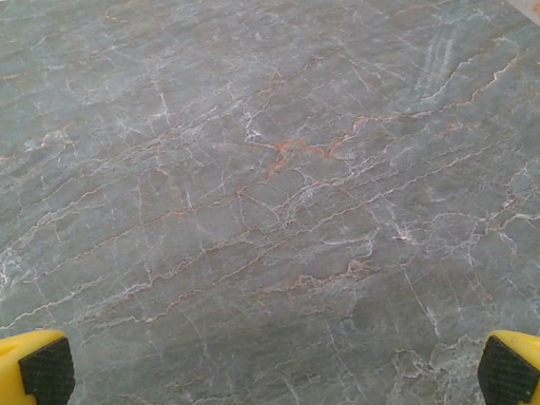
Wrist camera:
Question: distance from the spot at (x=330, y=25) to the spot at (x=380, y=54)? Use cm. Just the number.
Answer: 5.2

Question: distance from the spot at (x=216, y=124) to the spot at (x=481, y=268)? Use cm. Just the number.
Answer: 16.1

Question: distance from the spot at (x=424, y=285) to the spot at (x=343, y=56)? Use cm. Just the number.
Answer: 17.5

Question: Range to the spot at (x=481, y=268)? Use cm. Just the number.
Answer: 17.7

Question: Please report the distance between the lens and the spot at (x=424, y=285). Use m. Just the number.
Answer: 0.175

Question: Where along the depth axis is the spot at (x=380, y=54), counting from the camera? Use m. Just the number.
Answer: 0.283

